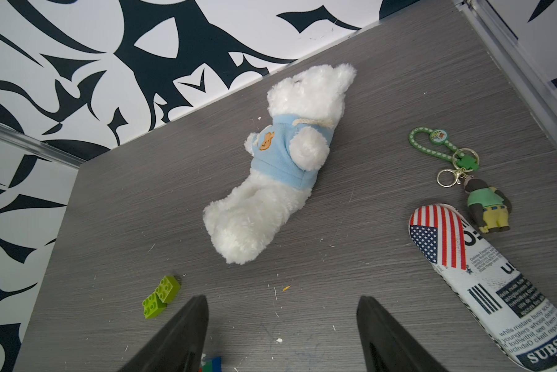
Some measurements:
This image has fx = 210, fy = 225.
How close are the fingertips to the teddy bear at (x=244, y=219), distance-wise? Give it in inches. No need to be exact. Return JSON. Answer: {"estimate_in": 6}
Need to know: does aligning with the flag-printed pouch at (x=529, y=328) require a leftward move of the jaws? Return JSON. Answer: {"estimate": false}
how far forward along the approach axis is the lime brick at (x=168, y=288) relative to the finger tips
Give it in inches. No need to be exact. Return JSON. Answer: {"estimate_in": 8}
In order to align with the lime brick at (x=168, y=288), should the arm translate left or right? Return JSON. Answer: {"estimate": "left"}
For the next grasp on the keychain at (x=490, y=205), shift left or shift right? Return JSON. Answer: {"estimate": "right"}
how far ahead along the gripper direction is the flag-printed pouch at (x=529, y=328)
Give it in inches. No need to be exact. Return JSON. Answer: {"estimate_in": 2}
